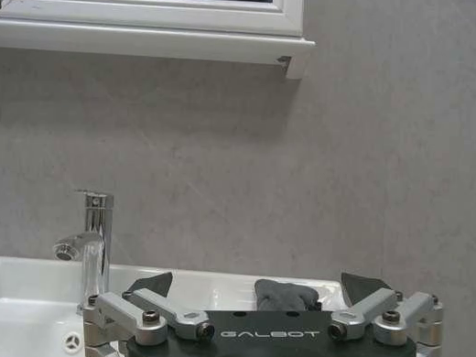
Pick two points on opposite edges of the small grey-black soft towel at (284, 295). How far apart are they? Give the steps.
Actual span ≈ 9.7 cm
Endpoints: (256, 295), (318, 295)
Span in pixels = 318 − 256 = 62 px
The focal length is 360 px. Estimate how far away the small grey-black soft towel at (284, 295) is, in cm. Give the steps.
Depth = focal length × actual span ÷ span in pixels = 360 × 9.7 ÷ 62 = 56.3 cm
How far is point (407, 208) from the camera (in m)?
0.65
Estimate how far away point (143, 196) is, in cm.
65.1
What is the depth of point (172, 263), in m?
0.64
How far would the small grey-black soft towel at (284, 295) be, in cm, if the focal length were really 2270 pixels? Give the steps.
Depth = focal length × actual span ÷ span in pixels = 2270 × 9.7 ÷ 62 = 355.1 cm
